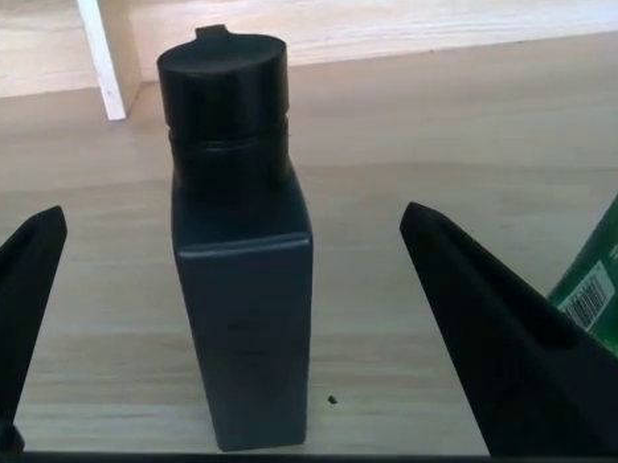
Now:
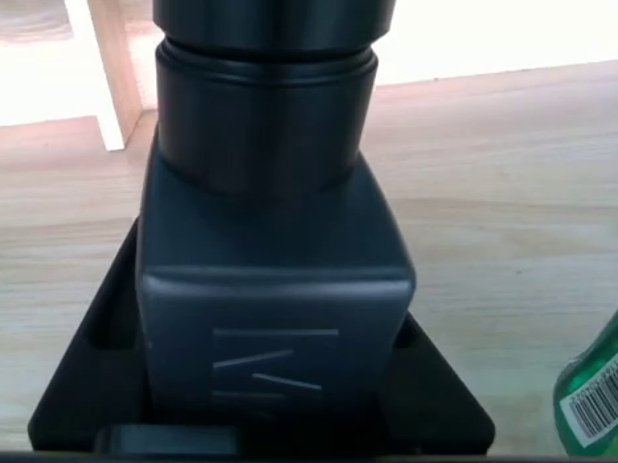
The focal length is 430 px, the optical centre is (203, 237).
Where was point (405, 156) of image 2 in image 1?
[400, 124]
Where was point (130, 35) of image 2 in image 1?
[131, 5]
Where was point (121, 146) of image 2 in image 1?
[122, 115]
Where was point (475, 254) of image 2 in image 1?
[465, 212]
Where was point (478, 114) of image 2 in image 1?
[471, 85]
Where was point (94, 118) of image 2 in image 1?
[97, 89]
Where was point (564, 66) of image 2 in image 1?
[557, 39]
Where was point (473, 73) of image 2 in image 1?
[468, 46]
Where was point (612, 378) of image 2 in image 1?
[579, 298]
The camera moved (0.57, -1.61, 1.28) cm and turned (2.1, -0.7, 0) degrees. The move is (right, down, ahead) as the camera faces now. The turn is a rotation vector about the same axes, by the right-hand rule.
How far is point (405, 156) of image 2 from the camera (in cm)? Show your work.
Same point in image 1: (400, 124)
Lens distortion: small
With the camera's turn undone = (400, 124) rotated by (-2.1, 0.7, 0) degrees = (405, 140)
Disparity in y = 140 − 156 = -16 px
Pixels from centre = 140 − 237 = -97 px
Depth = (focal length × move down − pixels from centre × move ahead) ÷ disparity = (430 × (-1.61) − (-97) × 1.28) ÷ (-16) = (-692.3 − (-124.16)) ÷ (-16) = -568.14 ÷ (-16) = 35.5 cm
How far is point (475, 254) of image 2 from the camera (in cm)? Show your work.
Same point in image 1: (465, 212)
Lens distortion: small
With the camera's turn undone = (465, 212) rotated by (-2.1, 0.7, 0) degrees = (472, 228)
Disparity in y = 228 − 254 = -26 px
Pixels from centre = 228 − 237 = -9 px
Depth = (focal length × move down − pixels from centre × move ahead) ÷ disparity = (430 × (-1.61) − (-9) × 1.28) ÷ (-26) = (-692.3 − (-11.52)) ÷ (-26) = -680.78 ÷ (-26) = 26.2 cm
